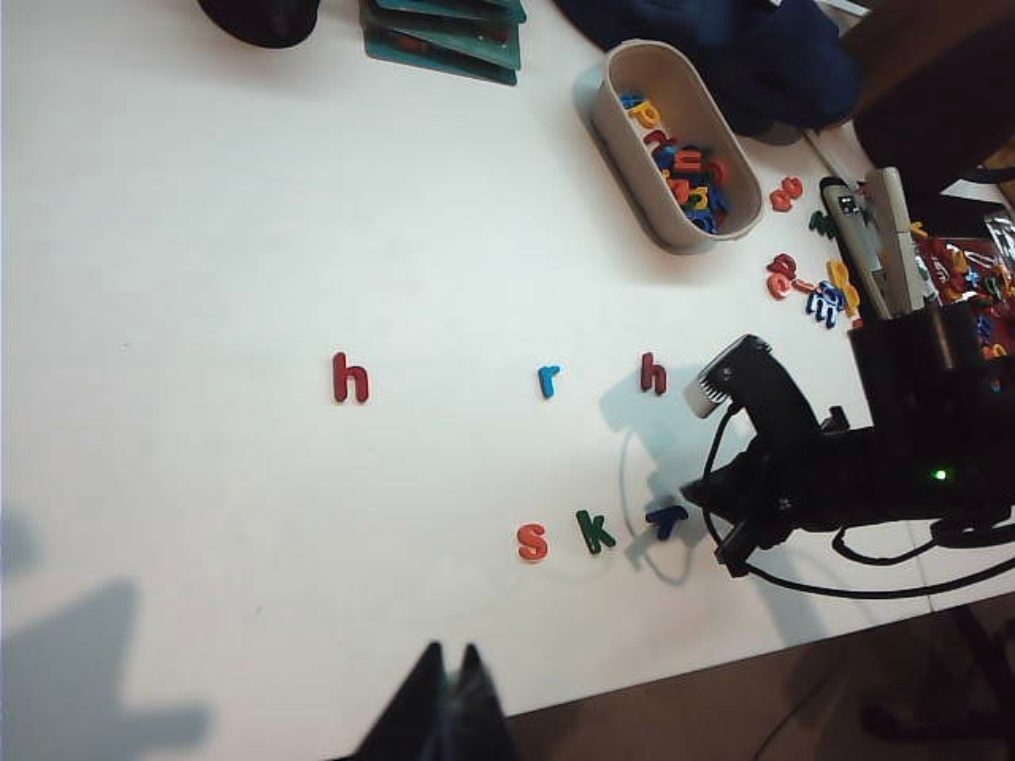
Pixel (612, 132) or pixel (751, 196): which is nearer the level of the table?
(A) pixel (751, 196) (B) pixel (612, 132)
(B) pixel (612, 132)

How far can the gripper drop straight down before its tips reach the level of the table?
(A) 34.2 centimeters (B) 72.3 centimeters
(A) 34.2 centimeters

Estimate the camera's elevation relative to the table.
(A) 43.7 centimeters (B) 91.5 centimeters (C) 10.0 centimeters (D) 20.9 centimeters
(A) 43.7 centimeters

